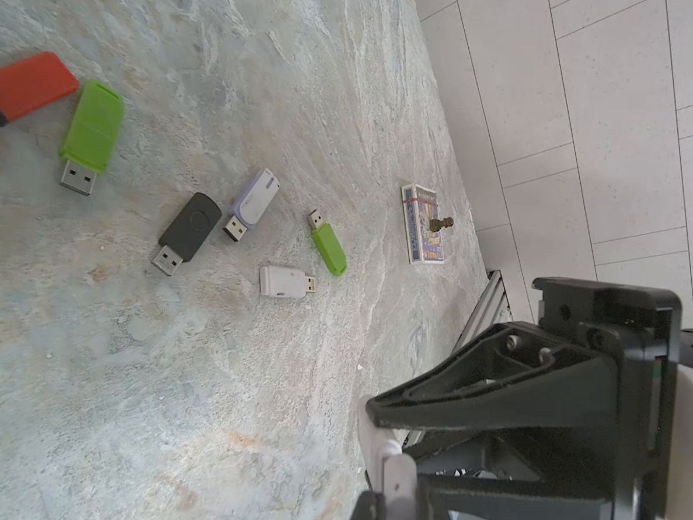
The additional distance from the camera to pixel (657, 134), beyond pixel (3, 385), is 33 centimeters.
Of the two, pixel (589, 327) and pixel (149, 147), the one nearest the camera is pixel (589, 327).
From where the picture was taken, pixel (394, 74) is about 49 centimeters away.
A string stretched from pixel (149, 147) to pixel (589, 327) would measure 24 centimeters.
